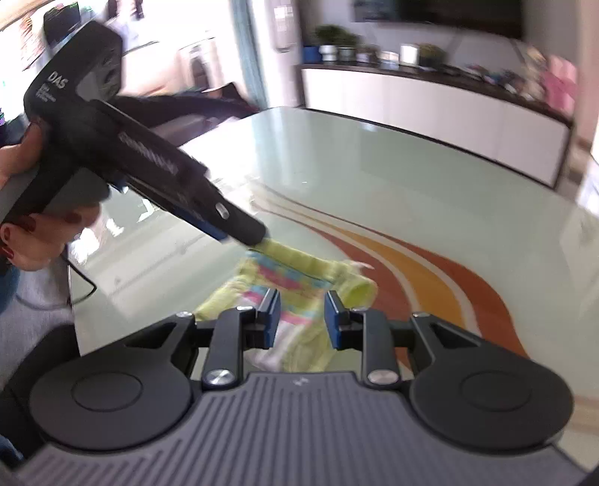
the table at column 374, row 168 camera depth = 0.45 m
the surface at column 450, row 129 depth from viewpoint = 1.40 m
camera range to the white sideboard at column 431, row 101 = 1.40 m
